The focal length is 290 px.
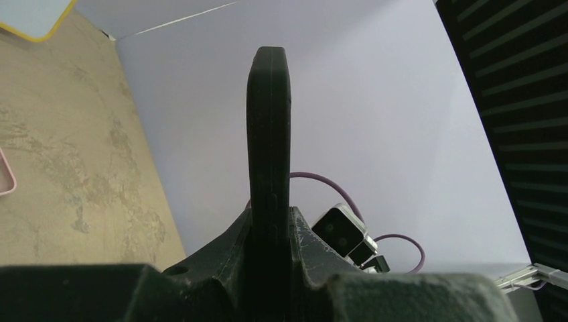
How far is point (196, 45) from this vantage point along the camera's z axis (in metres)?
0.81

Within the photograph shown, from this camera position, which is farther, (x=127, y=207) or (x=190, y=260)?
(x=127, y=207)

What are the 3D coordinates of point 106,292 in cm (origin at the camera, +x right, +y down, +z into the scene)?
(-2.0, 1.4, 3.1)

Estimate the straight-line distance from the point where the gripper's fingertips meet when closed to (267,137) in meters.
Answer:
0.08

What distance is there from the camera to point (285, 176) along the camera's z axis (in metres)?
0.09

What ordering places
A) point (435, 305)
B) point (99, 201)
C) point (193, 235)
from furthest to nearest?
point (193, 235) > point (99, 201) > point (435, 305)

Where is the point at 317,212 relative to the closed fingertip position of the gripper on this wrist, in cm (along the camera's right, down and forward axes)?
(8.9, 11.2, 66.1)

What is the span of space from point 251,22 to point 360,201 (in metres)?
0.60

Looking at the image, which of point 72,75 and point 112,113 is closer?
point 72,75

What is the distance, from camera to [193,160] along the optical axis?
800 mm

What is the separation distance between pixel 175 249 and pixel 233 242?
0.69m

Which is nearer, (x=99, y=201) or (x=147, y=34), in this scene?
(x=99, y=201)

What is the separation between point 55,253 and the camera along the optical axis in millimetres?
348

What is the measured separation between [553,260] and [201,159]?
2.86 metres

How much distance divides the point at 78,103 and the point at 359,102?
26.14 inches

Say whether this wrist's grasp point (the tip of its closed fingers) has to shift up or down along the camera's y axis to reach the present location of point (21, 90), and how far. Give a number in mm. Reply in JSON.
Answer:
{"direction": "up", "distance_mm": 124}

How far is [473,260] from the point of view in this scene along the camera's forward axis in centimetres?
82.9

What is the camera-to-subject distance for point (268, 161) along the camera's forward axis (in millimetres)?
82

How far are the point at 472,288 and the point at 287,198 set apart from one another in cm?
6.1

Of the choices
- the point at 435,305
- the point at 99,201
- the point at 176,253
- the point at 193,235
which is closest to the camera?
the point at 435,305

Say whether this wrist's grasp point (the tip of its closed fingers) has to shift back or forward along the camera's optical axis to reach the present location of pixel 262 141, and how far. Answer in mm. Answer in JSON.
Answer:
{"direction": "back", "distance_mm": 69}

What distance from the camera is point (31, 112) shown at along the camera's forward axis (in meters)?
0.39

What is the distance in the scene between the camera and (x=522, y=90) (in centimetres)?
194.6

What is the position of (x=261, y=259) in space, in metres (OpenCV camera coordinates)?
(-0.009, 0.031, 0.095)

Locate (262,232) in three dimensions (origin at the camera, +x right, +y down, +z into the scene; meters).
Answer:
(-0.008, 0.022, 0.091)

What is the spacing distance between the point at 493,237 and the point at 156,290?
40.41 inches

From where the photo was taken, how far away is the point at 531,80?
6.130ft
